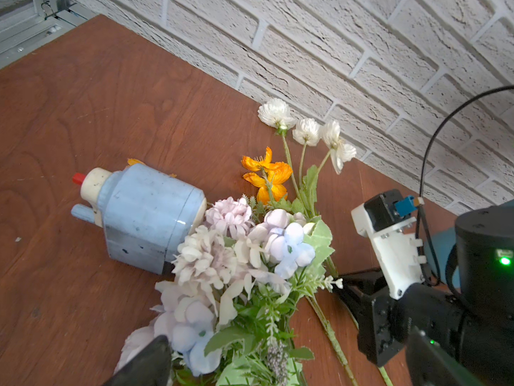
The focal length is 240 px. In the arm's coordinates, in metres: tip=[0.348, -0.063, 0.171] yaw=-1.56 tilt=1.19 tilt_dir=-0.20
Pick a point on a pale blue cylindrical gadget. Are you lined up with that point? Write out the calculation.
Pale blue cylindrical gadget: pixel (147, 222)
Going straight down, the gripper lands at: (206, 381)
Gap right in the picture: about -0.073 m
Gap up in the picture: about 0.084 m
Picture right, in the arm's axes = (cos(yaw), sin(yaw)) = (cos(-1.56), sin(-1.56)) = (0.011, -1.000)
Picture up, in the arm's axes = (-sin(yaw), cos(yaw)) = (1.000, 0.011)
Move = gap right * picture right + gap up * picture up = -0.073 * (0.011, -1.000) + 0.084 * (1.000, 0.011) = (0.083, 0.074) m
New position = tip + move = (0.348, -0.063) + (0.083, 0.074) = (0.431, 0.011) m
Distance to move = sqrt(0.083^2 + 0.074^2) = 0.111 m
Lined up (within 0.02 m)? 0.111 >= 0.02, so no
